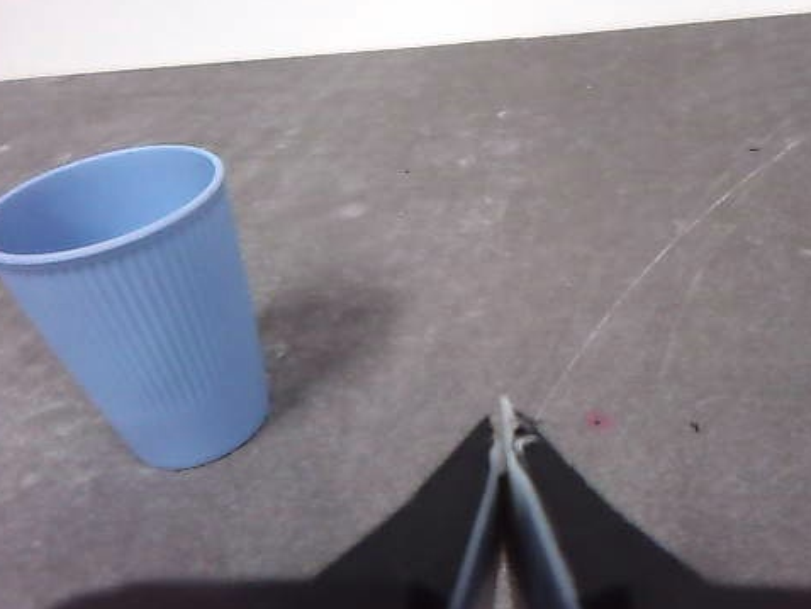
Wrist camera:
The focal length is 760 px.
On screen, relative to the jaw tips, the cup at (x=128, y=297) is higher.
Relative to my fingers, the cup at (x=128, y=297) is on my left.
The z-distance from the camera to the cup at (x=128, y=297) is 247 mm.
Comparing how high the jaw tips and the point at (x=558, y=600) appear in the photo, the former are higher.
